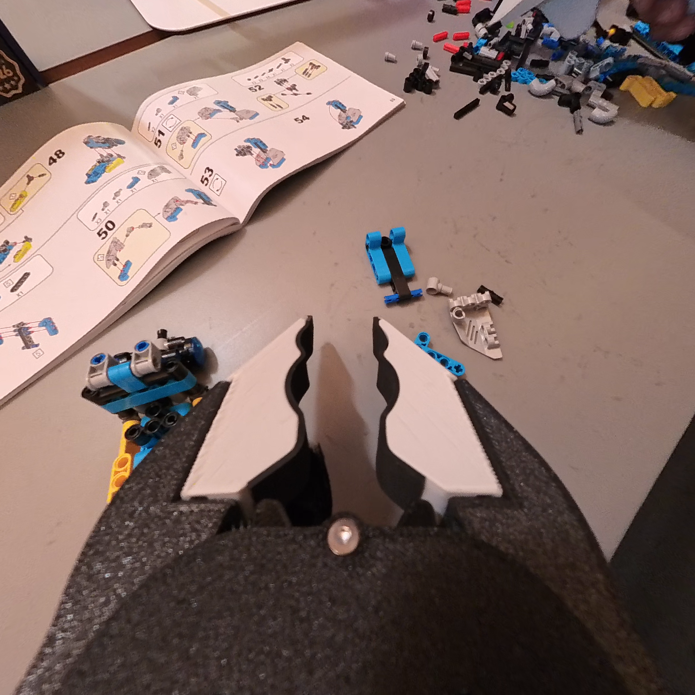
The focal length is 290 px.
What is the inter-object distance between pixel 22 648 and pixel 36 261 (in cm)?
19.2

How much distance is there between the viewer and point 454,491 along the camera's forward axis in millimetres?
63

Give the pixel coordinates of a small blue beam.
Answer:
(440, 355)

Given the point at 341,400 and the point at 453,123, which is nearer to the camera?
the point at 341,400

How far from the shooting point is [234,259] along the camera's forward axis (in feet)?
0.623

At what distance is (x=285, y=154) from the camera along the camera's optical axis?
0.208 m

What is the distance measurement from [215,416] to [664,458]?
22.1 cm

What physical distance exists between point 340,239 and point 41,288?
0.181 m

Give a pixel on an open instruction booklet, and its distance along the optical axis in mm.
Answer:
[188,169], 208 mm

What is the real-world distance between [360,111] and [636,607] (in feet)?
1.129

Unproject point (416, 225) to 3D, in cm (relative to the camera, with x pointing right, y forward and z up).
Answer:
(4.8, 20.5, 8.6)

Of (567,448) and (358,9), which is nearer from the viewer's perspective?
(567,448)

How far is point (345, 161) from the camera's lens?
22.5 cm

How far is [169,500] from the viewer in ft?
0.199

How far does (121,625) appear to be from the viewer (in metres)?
0.041

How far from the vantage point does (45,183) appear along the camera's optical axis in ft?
0.610

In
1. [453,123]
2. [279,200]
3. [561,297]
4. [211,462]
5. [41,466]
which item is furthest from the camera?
[453,123]

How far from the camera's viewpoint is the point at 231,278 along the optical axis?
0.185 metres

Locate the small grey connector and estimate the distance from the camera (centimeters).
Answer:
[438, 287], 18.1 centimeters

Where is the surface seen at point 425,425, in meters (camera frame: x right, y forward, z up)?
(0.021, 0.078, -0.021)
